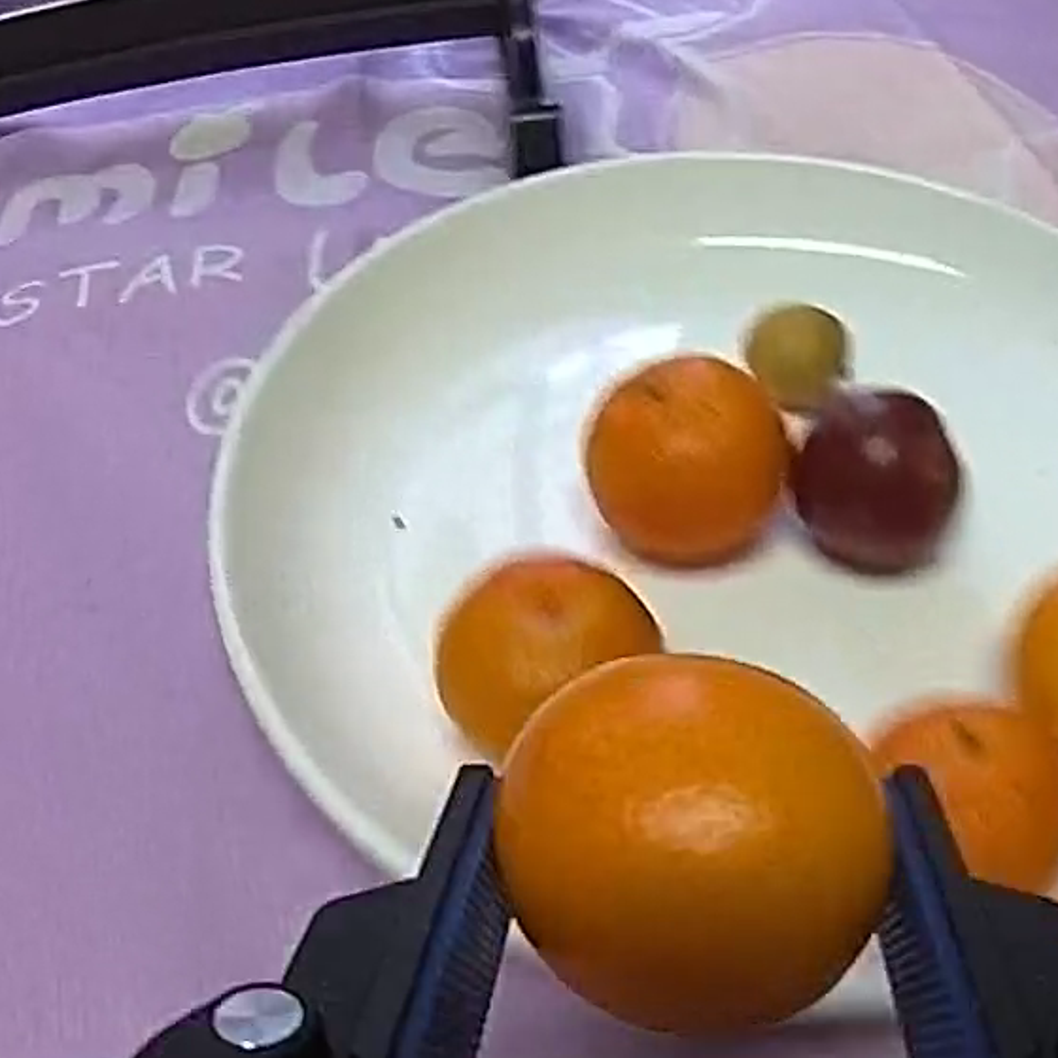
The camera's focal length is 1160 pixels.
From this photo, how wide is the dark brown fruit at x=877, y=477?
4 cm
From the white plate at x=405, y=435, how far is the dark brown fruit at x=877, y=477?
12 cm
